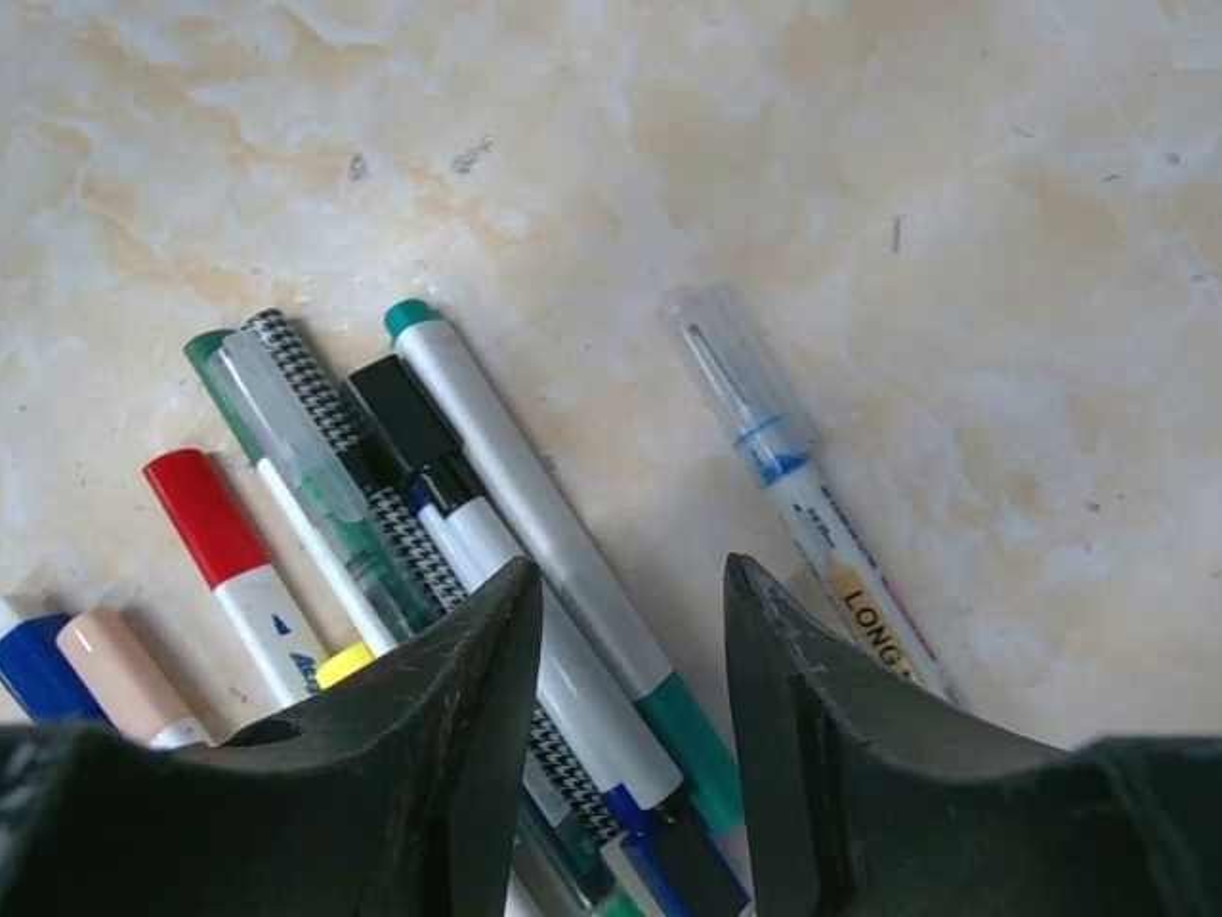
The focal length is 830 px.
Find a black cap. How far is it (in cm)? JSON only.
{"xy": [407, 421], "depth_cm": 16.0}
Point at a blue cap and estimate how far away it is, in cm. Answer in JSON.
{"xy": [29, 660], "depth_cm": 17.0}
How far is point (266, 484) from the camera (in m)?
0.168
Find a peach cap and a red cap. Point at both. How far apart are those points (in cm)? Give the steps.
Peach cap: pixel (123, 669), depth: about 17.1 cm
Red cap: pixel (197, 507), depth: about 17.1 cm
Offset across the image: about 3.8 cm
Depth offset = 17.1 - 17.1 = 0.0 cm
Total distance = sqrt(offset across the image^2 + depth offset^2) = sqrt(3.8^2 + 0.0^2) = 3.8 cm
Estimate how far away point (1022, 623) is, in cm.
16.3
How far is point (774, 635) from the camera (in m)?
0.104
